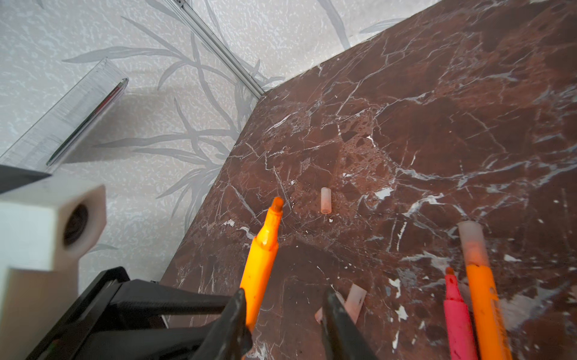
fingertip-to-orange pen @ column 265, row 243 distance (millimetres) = 25
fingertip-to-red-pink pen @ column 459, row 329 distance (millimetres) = 158
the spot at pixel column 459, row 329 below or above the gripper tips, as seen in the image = below
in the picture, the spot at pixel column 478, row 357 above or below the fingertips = below
